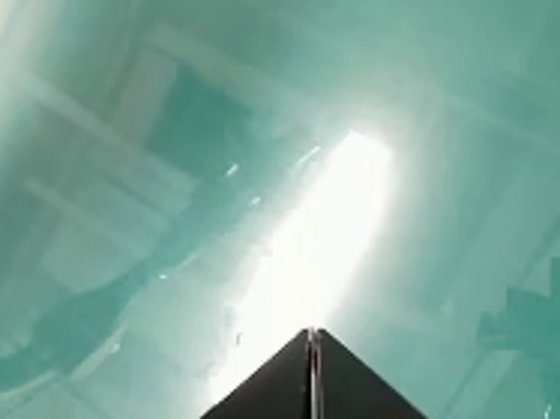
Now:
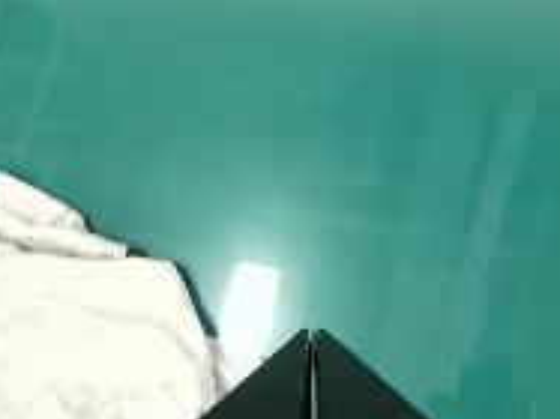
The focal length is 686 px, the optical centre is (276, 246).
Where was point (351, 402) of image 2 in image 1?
on the gripper
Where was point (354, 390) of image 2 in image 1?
on the gripper
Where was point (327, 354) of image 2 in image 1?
on the gripper
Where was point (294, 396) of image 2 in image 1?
on the gripper
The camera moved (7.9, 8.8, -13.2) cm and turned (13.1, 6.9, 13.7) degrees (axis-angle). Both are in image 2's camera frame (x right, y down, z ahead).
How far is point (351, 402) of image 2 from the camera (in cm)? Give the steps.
Same point in image 1: it moves with the camera, so can't triangulate
Estimated depth ≈ 12.6 cm
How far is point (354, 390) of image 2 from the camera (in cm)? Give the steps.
Same point in image 1: it moves with the camera, so can't triangulate
Estimated depth ≈ 13.1 cm
